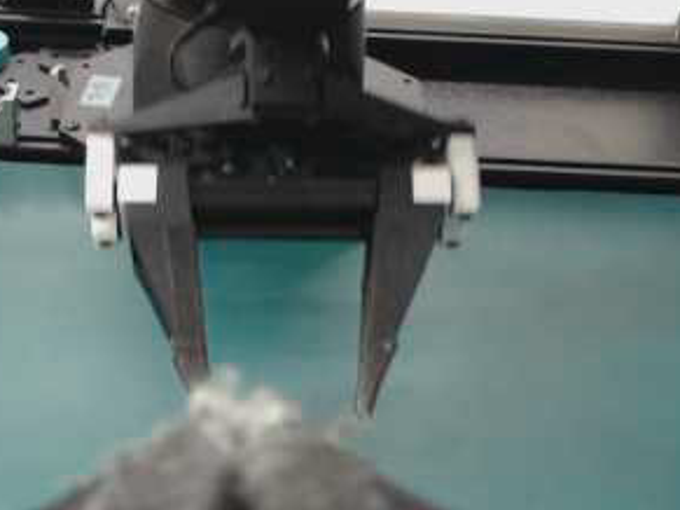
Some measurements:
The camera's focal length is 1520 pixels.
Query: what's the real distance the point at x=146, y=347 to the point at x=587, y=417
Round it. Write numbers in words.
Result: seventeen centimetres
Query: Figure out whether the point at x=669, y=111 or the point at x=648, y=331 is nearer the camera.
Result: the point at x=648, y=331
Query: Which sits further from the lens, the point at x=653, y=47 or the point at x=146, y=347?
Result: the point at x=653, y=47
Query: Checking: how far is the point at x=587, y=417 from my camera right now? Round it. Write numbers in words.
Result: fifty-eight centimetres
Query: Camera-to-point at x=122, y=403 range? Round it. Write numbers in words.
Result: fifty-six centimetres
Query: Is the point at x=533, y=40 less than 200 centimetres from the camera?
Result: yes
